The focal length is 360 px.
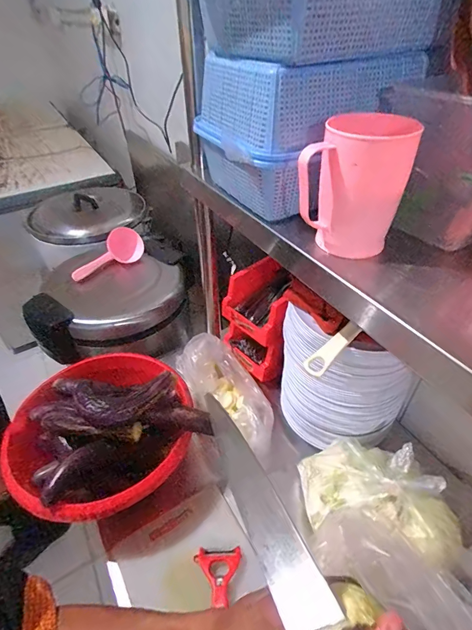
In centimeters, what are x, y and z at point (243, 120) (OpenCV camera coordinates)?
(0.9, -22.3, 41.3)

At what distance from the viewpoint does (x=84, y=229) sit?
5.067 ft

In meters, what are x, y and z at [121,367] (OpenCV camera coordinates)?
(-0.234, 0.106, 0.733)

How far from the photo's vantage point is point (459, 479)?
650 mm

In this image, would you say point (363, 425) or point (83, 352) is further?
point (83, 352)

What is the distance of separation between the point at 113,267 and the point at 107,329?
250 millimetres

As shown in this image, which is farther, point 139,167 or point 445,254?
point 139,167

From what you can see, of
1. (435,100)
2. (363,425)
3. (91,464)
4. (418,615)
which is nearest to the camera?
(418,615)

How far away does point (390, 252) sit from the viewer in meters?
0.44

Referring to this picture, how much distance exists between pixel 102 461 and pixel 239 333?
40.5 centimetres

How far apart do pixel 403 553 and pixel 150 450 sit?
0.38 m

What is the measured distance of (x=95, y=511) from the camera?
1.728 ft

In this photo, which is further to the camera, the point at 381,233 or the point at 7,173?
the point at 7,173

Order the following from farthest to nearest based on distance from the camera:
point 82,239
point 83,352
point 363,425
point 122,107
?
point 122,107, point 82,239, point 83,352, point 363,425

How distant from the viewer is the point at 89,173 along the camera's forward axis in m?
2.13

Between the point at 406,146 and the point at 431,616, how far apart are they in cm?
47.0

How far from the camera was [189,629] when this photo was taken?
28.5 cm

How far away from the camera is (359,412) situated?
622mm

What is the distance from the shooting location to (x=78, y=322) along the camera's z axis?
0.84 metres

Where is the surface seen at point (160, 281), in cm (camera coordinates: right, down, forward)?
(-20.9, -9.4, 100.1)

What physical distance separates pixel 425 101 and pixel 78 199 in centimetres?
164.3

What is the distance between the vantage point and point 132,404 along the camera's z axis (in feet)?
1.82

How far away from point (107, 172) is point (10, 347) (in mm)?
1345
